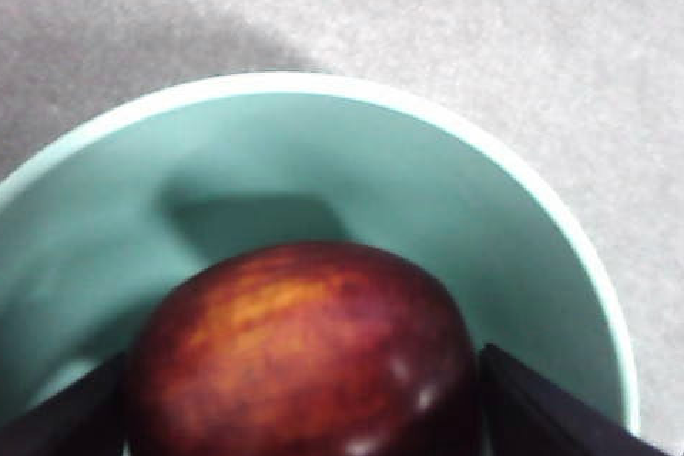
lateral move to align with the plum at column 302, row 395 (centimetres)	left by 0.2
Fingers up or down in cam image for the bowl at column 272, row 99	up
